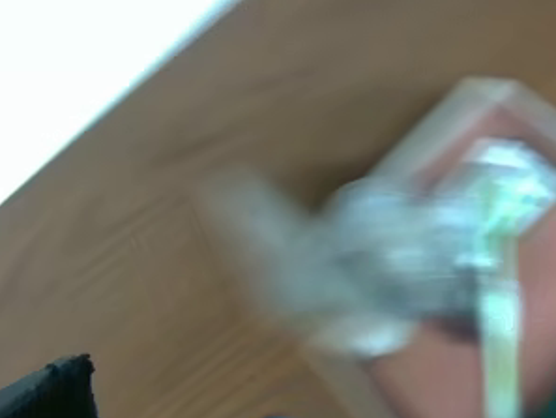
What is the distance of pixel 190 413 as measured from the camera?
47.6 centimetres

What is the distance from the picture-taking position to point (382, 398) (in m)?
0.41

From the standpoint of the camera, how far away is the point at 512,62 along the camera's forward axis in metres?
0.47

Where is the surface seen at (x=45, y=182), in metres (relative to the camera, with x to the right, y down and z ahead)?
(-0.224, -0.027, 0.637)

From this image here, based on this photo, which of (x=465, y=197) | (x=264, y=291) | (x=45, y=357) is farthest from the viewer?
(x=45, y=357)

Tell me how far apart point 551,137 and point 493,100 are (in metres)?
0.04

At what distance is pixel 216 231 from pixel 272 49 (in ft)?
0.60

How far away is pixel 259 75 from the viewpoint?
0.57 metres

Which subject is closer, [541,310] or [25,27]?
[541,310]

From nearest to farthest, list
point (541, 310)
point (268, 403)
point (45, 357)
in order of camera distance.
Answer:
point (541, 310)
point (268, 403)
point (45, 357)

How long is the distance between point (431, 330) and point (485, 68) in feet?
0.71

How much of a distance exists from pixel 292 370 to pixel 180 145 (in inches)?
9.47

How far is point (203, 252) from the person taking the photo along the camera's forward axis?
52.6 centimetres

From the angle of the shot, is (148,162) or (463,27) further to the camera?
(148,162)

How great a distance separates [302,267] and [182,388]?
23.6 cm

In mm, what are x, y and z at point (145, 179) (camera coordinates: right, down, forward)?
(-119, -29, 584)

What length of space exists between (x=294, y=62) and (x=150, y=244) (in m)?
0.21

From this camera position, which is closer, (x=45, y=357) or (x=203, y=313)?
(x=203, y=313)

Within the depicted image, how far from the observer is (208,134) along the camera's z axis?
57.3 centimetres

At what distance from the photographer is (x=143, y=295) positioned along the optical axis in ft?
1.76

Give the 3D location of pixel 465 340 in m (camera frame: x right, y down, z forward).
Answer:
(0.126, 0.089, 0.402)

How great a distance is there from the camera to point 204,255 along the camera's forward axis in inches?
20.60

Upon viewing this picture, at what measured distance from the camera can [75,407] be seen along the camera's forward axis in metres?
0.10
